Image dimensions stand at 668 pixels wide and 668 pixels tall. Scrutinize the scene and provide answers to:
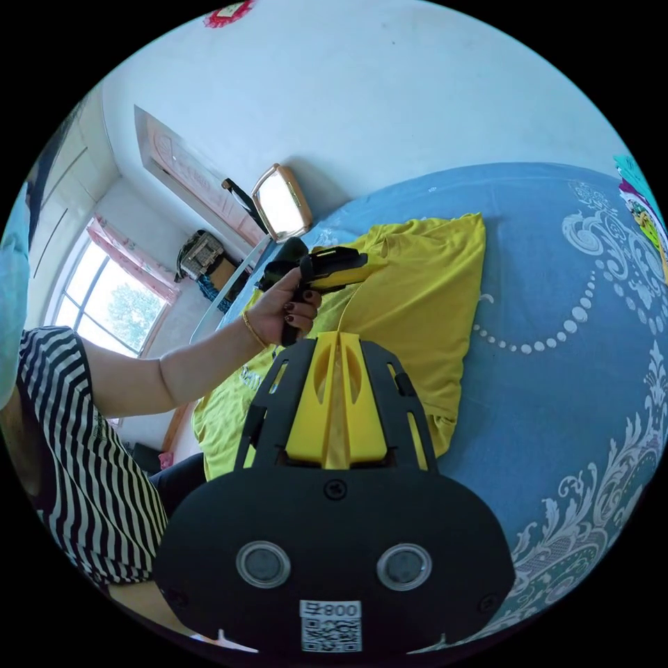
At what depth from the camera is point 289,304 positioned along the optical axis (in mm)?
246

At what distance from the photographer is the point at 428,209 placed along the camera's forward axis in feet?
1.237

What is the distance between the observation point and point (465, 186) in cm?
33.7

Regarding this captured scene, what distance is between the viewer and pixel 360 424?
68mm

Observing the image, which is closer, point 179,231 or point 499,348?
point 499,348

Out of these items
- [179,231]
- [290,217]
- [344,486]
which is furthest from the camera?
[179,231]

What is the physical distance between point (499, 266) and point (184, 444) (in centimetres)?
397.9

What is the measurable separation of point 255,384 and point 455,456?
0.425m

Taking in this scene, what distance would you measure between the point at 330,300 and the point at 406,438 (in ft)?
1.266

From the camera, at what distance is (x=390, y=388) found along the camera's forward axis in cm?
8.1

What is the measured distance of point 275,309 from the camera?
24.9 cm

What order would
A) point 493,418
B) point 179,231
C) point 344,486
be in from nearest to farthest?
point 344,486
point 493,418
point 179,231

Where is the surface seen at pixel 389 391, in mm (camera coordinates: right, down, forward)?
(22, 23, 80)

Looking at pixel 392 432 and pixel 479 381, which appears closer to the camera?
pixel 392 432

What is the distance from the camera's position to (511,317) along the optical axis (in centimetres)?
17.7

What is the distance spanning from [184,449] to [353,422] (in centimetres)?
375.7

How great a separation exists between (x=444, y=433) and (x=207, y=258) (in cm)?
288.0

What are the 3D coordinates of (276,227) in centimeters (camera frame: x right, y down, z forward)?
(-39.3, -70.9, 110.2)

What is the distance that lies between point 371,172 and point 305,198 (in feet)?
1.429

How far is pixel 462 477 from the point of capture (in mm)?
134

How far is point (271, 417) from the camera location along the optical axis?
6.9cm

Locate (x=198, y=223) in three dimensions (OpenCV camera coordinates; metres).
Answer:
(-1.801, -1.488, 1.875)
